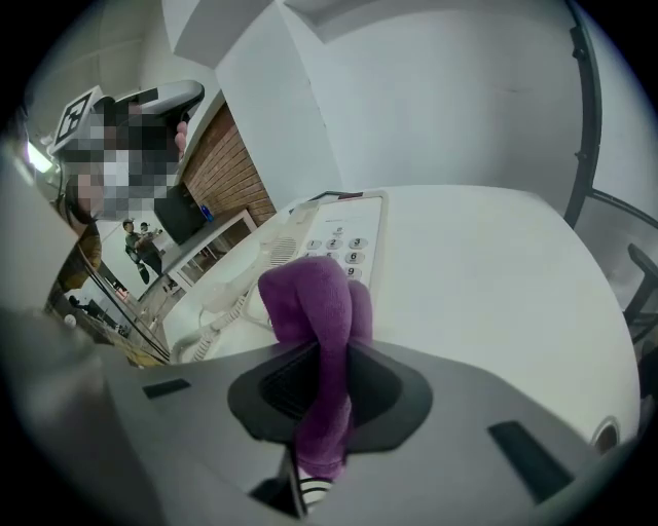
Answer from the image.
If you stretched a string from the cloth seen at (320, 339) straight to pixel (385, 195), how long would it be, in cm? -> About 19.0 centimetres
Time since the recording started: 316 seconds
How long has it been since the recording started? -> It has been 316 seconds since the recording started.
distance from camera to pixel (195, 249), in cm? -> About 88.7 centimetres
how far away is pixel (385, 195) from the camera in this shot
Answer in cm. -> About 19.6 centimetres
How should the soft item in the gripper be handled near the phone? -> Keep a steady grip on it and move it gently so it doesn't snag the phone's cord or knock the handset.
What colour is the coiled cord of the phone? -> White or off-white
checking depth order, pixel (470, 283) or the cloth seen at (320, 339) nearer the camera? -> The cloth seen at (320, 339)
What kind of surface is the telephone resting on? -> It is resting on a smooth white table with a rounded edge.
